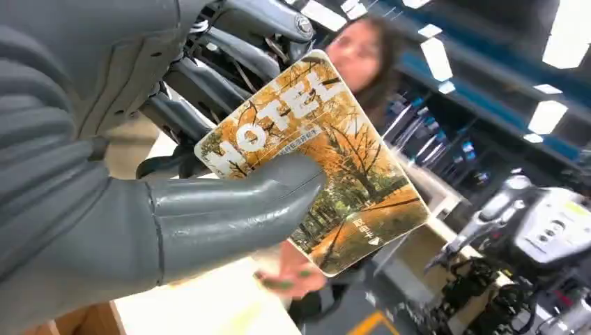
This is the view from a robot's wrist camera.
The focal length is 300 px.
3D dist the point at 352,59 to the point at 527,204 (feet)	4
est. distance the point at 371,97 to the point at 550,256 (feet)	5
the point at 549,228 or the point at 371,97 in front	point at 371,97
the point at 550,256 camera depth (feet)	5
